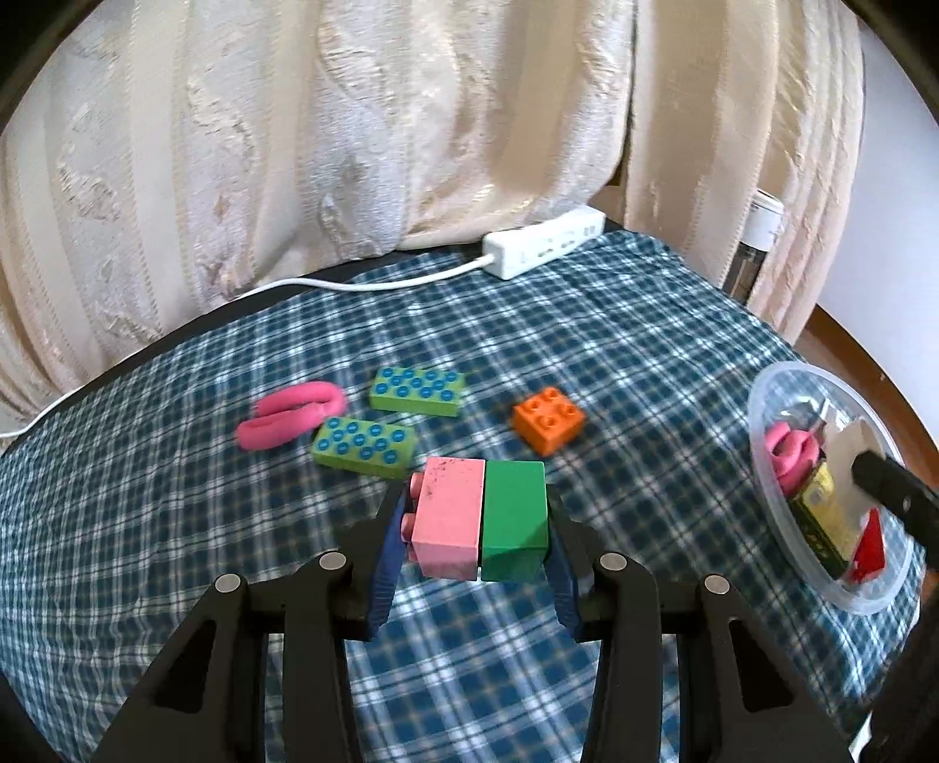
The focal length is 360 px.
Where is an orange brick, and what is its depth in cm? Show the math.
Pixel: (546, 419)
Edge pixels: (522, 437), (571, 403)
Apparent span = √((571 − 522)² + (437 − 403)²) = 60 px
Real span ≈ 3.8 cm
Depth = focal length × real span ÷ apparent span = 360 × 3.8 ÷ 60 = 22.8 cm
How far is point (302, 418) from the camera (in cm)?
21.3
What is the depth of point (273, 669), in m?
0.13
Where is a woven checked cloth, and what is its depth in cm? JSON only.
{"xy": [458, 666], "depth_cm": 13.8}
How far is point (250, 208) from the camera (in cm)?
28.2
